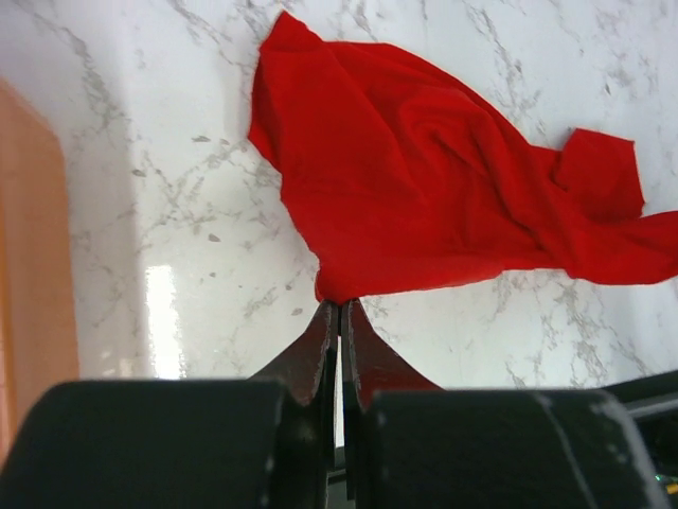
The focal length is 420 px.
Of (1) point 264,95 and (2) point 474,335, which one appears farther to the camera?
(2) point 474,335

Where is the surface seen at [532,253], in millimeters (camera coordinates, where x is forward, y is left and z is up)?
(448, -203, 3)

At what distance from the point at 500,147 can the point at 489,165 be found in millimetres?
20

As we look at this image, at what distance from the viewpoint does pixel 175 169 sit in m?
0.376

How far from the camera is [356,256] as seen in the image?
366 millimetres

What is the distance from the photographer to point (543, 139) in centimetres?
47.8

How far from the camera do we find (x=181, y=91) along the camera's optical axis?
378mm

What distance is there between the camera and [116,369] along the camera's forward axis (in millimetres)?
361

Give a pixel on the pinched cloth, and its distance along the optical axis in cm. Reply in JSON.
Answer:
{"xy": [425, 200], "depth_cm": 39.8}

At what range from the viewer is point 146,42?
0.371 metres

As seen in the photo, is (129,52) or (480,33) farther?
(480,33)

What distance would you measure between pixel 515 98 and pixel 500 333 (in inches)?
10.49

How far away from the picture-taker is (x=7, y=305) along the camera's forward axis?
20.4 centimetres

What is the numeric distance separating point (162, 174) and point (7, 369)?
0.214 metres

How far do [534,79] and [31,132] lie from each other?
488mm

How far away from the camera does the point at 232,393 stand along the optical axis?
1.32 inches

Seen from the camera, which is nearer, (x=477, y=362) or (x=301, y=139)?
(x=301, y=139)

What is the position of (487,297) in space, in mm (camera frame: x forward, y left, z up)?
(456, -157, -45)
